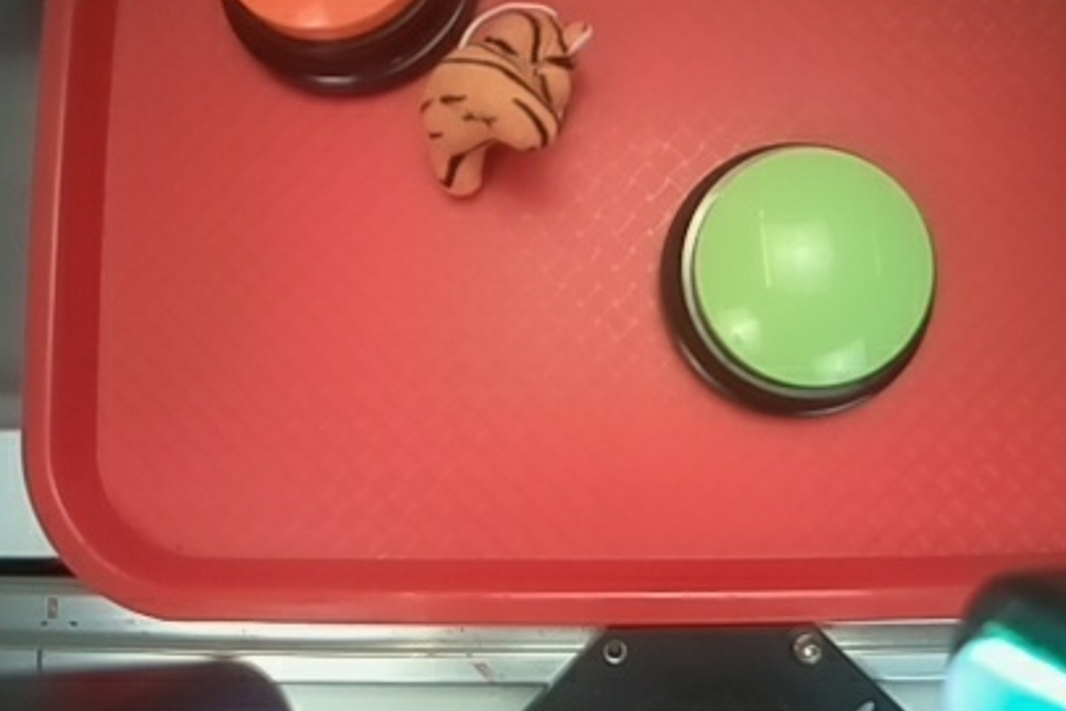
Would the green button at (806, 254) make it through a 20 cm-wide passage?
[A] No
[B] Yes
B
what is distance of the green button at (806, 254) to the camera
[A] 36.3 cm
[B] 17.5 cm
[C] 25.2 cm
C
